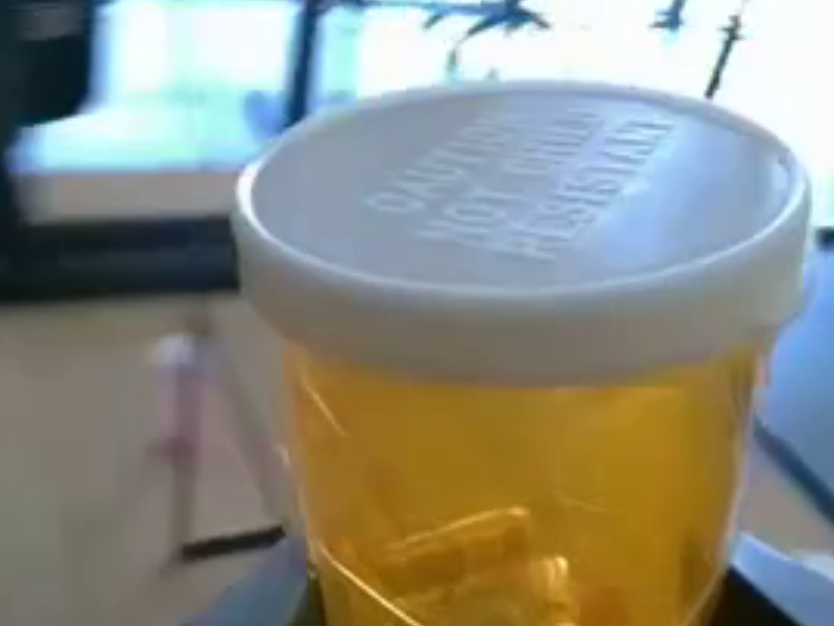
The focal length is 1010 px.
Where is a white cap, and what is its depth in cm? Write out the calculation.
Pixel: (506, 230)
Edge pixels: (237, 232), (804, 232)
Span in the image = 804 - 237 = 567 px
True span ≈ 4.3 cm
Distance = focal length · true span / span in the image = 1010 · 4.3 / 567 = 7.7 cm
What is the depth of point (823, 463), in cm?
218.0
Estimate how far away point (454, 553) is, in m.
0.083
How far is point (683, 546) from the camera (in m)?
0.086
